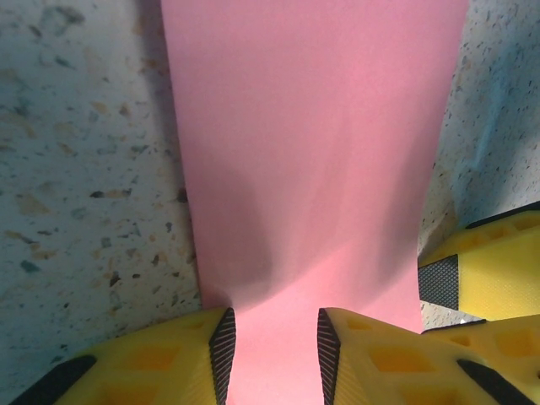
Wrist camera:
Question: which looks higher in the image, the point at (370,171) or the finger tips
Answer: the point at (370,171)

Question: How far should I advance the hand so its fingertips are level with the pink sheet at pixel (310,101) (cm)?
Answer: 1.6 cm

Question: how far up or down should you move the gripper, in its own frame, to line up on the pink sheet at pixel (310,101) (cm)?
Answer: 5.8 cm up

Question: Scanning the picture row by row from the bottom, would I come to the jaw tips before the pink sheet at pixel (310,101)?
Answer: yes

